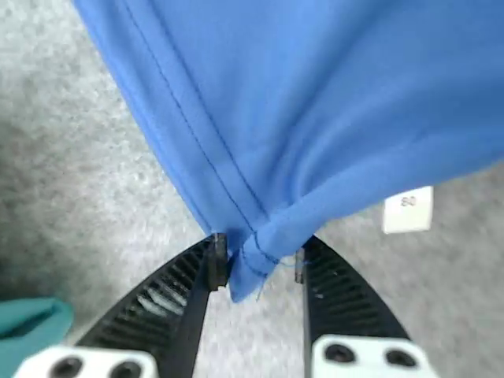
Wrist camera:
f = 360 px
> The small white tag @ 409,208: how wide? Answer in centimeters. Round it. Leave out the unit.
2
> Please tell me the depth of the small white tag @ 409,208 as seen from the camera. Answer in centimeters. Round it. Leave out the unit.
13
